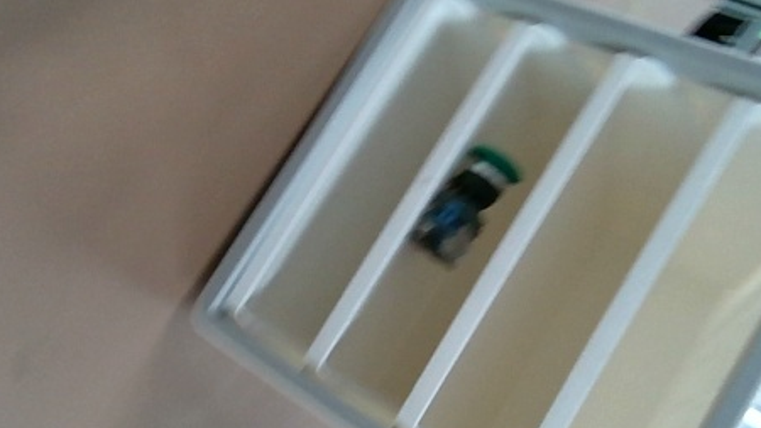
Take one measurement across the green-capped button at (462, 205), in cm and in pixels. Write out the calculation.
Physical span ~ 7.8 cm
Edge pixels: (429, 251), (502, 153)
Apparent span = sqrt((502 - 429)**2 + (251 - 153)**2) = 122 px
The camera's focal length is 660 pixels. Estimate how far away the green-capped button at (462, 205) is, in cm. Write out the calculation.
Depth = focal length * physical span / apparent span = 660 * 7.8 / 122 = 42.2 cm
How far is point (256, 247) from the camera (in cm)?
42.1
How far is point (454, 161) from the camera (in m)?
0.404
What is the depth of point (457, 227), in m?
0.418
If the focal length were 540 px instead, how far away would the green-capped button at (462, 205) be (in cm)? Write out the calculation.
Depth = focal length * physical span / apparent span = 540 * 7.8 / 122 = 34.5 cm
